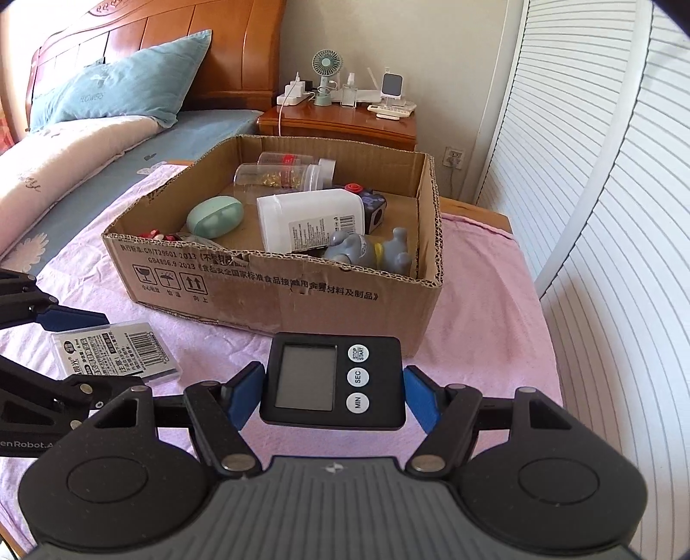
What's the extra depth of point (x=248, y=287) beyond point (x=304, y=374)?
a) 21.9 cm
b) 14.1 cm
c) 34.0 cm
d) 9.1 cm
d)
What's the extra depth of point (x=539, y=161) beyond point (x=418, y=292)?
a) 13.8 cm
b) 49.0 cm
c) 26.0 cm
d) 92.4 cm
b)
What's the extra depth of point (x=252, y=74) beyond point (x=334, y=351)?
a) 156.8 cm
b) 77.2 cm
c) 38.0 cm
b)
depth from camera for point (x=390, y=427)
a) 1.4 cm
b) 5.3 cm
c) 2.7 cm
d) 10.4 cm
d)
